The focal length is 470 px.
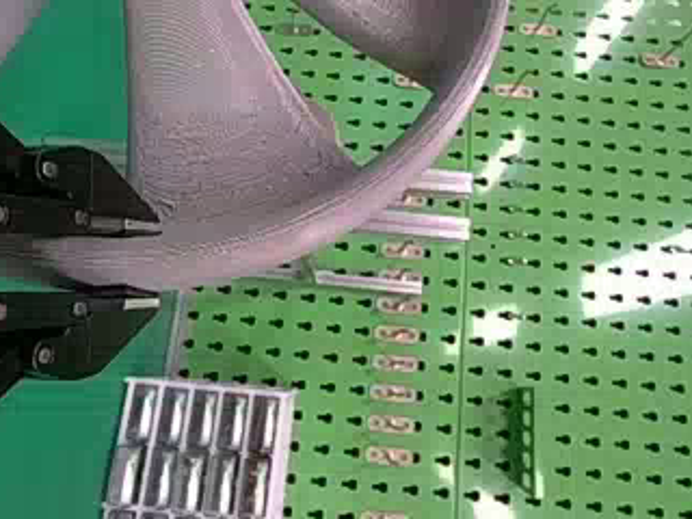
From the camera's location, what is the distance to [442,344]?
814 millimetres

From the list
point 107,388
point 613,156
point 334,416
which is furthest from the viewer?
point 613,156

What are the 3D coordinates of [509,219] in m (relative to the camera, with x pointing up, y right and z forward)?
(0.075, 0.304, 0.871)

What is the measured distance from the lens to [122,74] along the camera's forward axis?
1.888 ft

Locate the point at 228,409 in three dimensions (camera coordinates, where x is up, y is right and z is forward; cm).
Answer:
(-20.6, -16.2, 63.7)

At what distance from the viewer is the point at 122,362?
0.637 m

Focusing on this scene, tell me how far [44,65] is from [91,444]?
0.435m

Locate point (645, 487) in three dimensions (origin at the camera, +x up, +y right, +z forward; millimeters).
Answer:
(-377, 494, 759)

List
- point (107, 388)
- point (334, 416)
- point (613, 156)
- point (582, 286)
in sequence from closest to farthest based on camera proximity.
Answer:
point (107, 388)
point (334, 416)
point (582, 286)
point (613, 156)

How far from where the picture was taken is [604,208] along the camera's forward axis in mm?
878

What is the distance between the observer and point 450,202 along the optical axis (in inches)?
34.65

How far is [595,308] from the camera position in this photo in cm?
83.2

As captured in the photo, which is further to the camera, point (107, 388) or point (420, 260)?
point (420, 260)

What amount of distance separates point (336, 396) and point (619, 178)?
67.5 centimetres

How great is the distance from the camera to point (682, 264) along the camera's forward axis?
85.2 cm

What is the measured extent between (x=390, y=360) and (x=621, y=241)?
486 mm

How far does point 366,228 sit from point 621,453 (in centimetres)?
66.8

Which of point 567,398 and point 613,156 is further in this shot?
point 613,156

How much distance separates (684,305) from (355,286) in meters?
0.595

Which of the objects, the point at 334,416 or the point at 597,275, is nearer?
the point at 334,416

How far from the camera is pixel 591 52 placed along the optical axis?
96.0cm

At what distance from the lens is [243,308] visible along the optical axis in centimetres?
82.8

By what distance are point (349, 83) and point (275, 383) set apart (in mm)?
597
